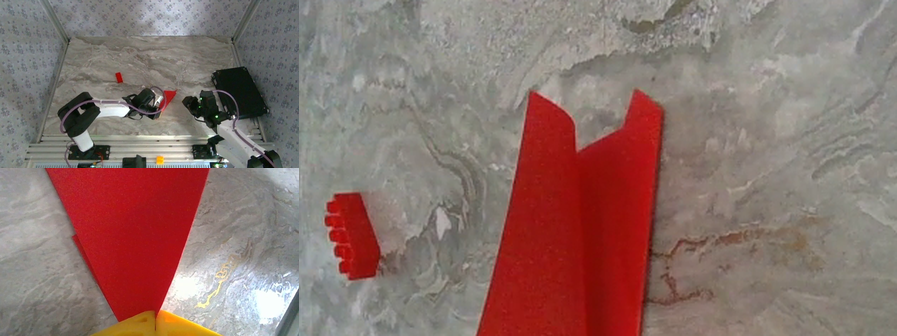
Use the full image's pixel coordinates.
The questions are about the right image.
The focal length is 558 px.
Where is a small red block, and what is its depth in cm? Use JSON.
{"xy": [352, 235], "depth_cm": 41.5}
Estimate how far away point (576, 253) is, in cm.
19.9
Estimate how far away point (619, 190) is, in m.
0.192
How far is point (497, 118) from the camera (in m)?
0.261
